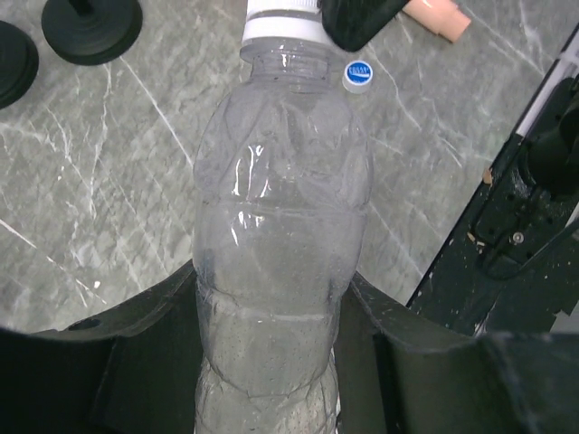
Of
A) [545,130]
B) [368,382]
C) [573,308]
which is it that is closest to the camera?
[368,382]

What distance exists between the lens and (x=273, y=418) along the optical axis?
0.10 meters

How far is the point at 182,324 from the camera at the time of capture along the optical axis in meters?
0.09

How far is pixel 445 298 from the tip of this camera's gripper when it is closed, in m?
0.24

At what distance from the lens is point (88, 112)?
0.38 metres

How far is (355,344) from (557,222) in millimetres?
346

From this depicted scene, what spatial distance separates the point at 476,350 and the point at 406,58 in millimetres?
408

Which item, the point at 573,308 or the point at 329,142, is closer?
the point at 329,142

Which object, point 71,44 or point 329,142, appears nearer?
point 329,142

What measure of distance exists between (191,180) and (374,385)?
326 mm

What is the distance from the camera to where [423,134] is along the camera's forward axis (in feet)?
1.19

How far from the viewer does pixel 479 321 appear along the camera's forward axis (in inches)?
12.64

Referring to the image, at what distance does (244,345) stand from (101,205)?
32.6cm

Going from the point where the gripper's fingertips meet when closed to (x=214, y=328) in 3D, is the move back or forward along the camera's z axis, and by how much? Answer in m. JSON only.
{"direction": "back", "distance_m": 0.056}

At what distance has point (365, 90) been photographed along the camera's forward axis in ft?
1.23

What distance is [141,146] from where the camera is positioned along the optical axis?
371 millimetres

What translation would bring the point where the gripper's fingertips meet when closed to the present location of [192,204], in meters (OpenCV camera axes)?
(-0.091, -0.032, 0.207)

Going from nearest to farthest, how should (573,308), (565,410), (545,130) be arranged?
(565,410), (573,308), (545,130)

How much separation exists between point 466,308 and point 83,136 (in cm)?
42.3

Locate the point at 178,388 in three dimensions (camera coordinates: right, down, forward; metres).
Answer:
(-0.028, 0.044, 0.090)

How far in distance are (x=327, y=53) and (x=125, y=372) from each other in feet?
0.29

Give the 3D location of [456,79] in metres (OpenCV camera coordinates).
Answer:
(0.180, -0.150, 0.375)

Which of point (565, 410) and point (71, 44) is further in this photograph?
point (71, 44)

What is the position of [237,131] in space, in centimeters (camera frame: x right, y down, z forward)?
(-1.3, -2.3, 9.2)

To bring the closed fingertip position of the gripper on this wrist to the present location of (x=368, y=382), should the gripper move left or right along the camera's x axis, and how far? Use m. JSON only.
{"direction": "right", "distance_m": 0.022}

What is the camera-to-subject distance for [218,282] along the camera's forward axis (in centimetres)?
9.0

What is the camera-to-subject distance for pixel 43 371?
0.05m
